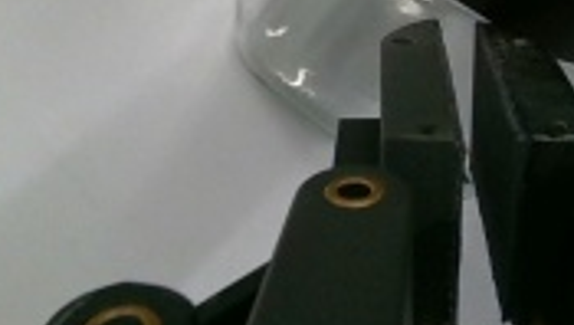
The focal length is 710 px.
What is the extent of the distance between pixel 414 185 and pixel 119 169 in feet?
0.298

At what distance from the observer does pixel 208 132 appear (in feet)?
0.526

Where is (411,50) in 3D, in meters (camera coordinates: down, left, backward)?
(-0.015, -0.017, -0.095)

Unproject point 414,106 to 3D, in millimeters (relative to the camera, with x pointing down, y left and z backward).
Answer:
(-7, -15, -83)

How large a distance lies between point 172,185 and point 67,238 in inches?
0.87

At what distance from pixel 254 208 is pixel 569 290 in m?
0.085

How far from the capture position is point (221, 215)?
154 millimetres

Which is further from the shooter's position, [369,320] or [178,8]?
[178,8]

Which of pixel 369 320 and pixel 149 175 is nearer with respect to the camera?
pixel 369 320

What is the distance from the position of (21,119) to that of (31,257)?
3.0cm

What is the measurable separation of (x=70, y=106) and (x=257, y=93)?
0.040m

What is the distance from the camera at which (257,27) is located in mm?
159

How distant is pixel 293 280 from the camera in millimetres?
63

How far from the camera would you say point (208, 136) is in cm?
16.0

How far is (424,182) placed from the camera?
7.8cm

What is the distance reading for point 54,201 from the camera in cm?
15.2

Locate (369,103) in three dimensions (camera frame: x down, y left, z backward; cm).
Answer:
(-1.3, -1.8, -15.0)

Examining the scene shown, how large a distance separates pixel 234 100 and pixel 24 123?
43 millimetres

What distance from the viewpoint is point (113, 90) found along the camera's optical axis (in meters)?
0.162

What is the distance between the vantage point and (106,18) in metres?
0.169
